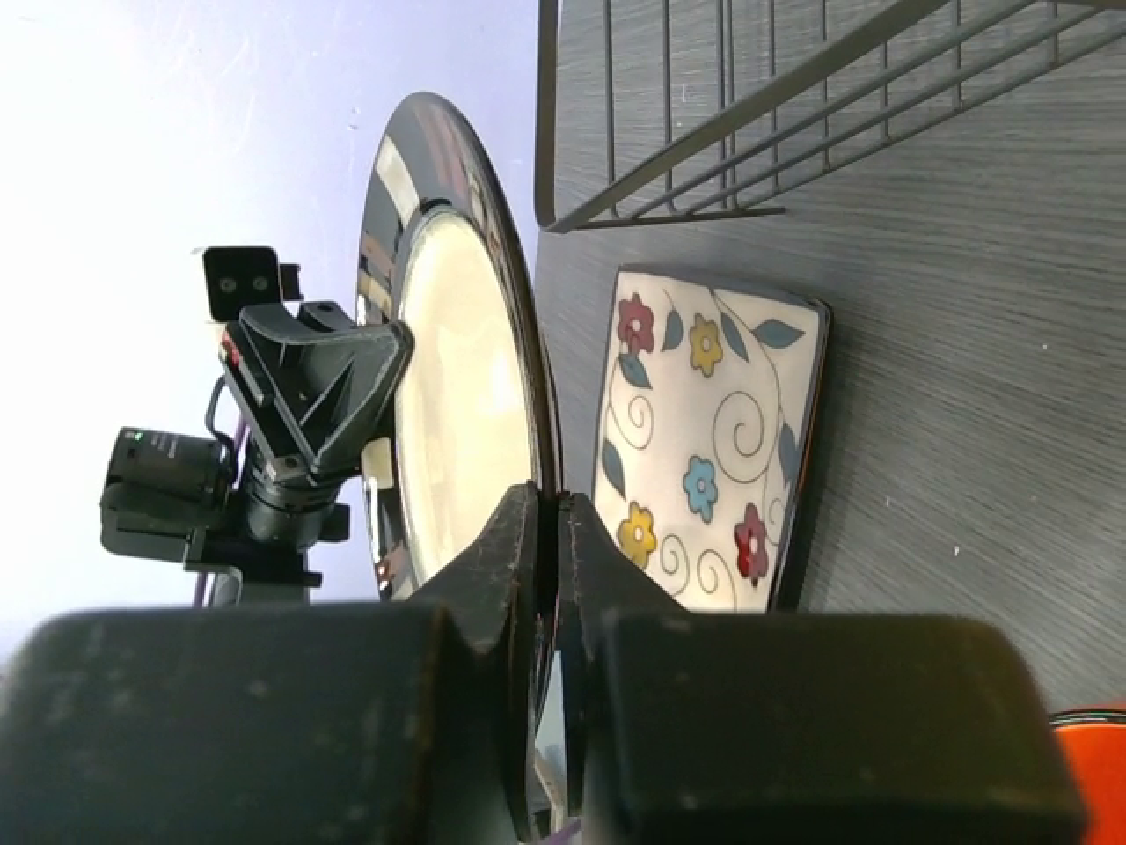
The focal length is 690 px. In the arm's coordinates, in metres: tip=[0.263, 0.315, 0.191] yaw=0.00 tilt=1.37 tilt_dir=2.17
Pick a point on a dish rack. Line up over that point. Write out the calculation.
Dish rack: at (834, 53)
Spot straight below the gripper: (1081, 498)
Offset right in the picture ≈ 0.018 m (measured in the arm's xy plane; from this camera angle, the point appears left of the landing spot)
Offset up in the picture ≈ 0.106 m
Picture right, in the arm's axes = (cos(yaw), sin(yaw)) = (cos(0.00), sin(0.00)) = (1.000, 0.000)
Picture up, in the arm's axes = (-sin(yaw), cos(yaw)) = (0.000, 1.000)
Move = offset right × picture right + offset up × picture up = 0.018 × (1.000, 0.000) + 0.106 × (0.000, 1.000) = (0.018, 0.106) m
Target = tip + move = (0.263, 0.315) + (0.018, 0.106) = (0.281, 0.421) m
Distance to move = √(0.018² + 0.106²) = 0.108 m
Lined up already (within 0.02 m)? 0.108 ≥ 0.02, so no
